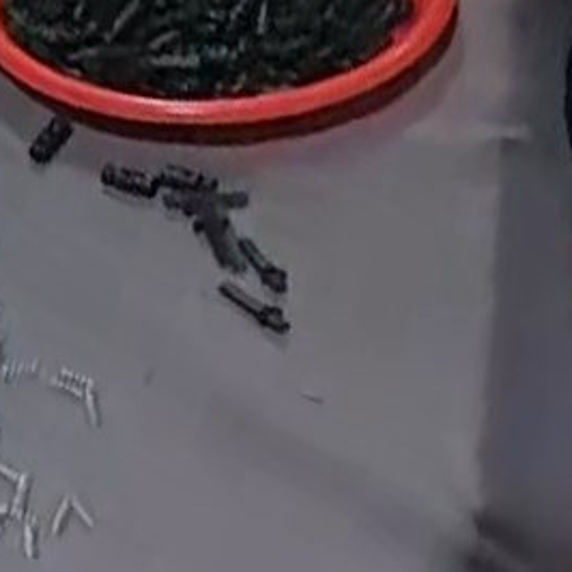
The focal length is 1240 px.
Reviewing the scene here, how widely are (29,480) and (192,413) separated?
0.061 meters

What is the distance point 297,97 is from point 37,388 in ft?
0.554

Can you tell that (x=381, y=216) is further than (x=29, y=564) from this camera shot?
Yes

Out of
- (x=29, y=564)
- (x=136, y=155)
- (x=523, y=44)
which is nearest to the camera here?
(x=29, y=564)

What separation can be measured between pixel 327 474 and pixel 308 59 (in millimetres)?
228

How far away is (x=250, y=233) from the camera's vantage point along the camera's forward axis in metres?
0.507

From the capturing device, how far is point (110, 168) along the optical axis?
52.7 cm

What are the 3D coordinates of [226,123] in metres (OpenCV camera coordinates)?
(-0.025, -0.067, 0.524)

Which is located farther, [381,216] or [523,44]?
[523,44]

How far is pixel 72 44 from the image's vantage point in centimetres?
56.0

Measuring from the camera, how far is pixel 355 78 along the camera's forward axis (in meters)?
0.537

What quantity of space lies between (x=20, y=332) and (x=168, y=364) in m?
0.060

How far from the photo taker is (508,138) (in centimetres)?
57.5

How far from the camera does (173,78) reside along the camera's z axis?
547 millimetres

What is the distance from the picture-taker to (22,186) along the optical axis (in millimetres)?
531

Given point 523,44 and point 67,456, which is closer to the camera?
point 67,456

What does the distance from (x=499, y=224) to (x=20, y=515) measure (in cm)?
27.0

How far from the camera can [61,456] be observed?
0.423 m

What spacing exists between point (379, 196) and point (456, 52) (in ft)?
0.239

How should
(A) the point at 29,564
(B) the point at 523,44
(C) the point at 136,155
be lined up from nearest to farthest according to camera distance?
(A) the point at 29,564 < (C) the point at 136,155 < (B) the point at 523,44

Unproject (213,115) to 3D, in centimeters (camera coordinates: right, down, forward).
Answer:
(-3.0, -7.1, 52.6)

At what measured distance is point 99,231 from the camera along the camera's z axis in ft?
1.682

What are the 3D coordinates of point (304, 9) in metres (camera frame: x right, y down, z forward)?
(0.008, -0.126, 0.589)
